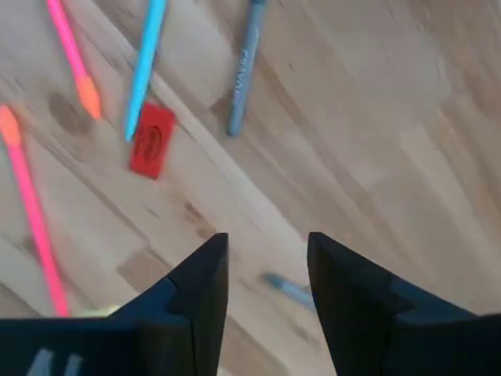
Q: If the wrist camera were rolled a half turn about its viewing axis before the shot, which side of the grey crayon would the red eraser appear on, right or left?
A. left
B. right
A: B
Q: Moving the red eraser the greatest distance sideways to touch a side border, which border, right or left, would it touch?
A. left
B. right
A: B
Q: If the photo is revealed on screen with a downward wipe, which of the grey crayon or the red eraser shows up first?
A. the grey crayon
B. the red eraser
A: A
